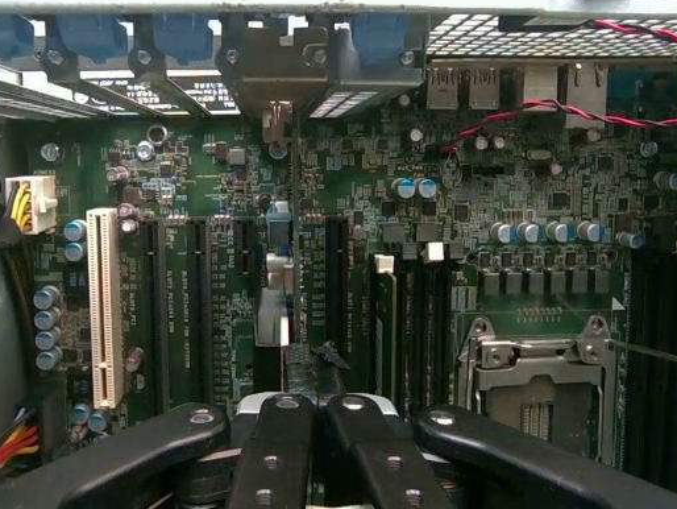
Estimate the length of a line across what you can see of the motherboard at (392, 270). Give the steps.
True size ≈ 27.4 cm
Endpoints: (35, 258), (630, 279)
Size in the image = sqrt((630 - 35)^2 + (279 - 258)^2) = 595 px
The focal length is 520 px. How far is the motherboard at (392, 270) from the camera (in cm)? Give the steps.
Depth = focal length * true size / size in the image = 520 * 27.4 / 595 = 23.9 cm
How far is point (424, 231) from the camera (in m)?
0.233
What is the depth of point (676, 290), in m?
0.240
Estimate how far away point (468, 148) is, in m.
0.230
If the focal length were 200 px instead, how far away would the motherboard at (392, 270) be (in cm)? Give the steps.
Depth = focal length * true size / size in the image = 200 * 27.4 / 595 = 9.2 cm
